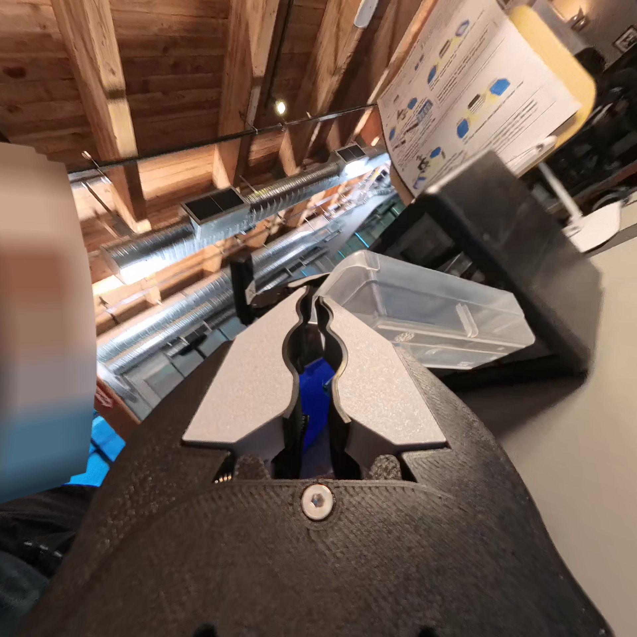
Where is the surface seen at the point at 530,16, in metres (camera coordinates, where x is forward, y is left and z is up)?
(0.410, -0.326, 0.463)

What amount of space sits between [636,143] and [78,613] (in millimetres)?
1877

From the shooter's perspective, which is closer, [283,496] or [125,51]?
[283,496]

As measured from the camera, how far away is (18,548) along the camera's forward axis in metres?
0.232

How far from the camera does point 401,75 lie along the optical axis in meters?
0.668

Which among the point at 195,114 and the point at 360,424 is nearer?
the point at 360,424

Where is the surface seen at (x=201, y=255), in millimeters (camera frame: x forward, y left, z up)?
(4912, 2156, 1162)

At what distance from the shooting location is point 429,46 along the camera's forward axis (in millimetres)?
575

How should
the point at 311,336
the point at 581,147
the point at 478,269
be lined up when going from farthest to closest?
1. the point at 581,147
2. the point at 311,336
3. the point at 478,269

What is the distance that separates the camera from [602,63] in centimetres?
193.7

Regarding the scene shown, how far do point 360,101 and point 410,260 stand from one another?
5201mm

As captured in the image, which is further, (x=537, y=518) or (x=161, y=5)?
(x=161, y=5)

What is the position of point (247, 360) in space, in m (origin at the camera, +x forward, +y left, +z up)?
(0.088, 0.024, -0.014)

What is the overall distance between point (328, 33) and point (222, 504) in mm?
4281

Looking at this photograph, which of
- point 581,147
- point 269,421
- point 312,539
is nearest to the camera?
point 312,539

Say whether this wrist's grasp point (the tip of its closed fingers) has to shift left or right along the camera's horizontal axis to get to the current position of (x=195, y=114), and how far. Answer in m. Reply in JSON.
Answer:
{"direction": "left", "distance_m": 1.244}

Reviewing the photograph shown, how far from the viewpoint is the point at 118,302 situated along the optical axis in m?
4.267

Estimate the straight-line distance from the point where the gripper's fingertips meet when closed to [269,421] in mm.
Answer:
94

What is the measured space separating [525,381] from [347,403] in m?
0.290

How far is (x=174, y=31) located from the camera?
204.5 centimetres

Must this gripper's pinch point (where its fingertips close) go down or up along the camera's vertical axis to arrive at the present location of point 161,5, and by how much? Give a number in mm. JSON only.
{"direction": "up", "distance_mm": 2180}

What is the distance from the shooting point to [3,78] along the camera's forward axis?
1.642 metres

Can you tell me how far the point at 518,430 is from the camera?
0.784 feet

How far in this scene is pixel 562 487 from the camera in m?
0.180

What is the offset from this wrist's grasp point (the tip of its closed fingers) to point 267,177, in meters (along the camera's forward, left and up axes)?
(4.272, 0.847, 2.323)

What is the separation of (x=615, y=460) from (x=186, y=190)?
13.787 feet
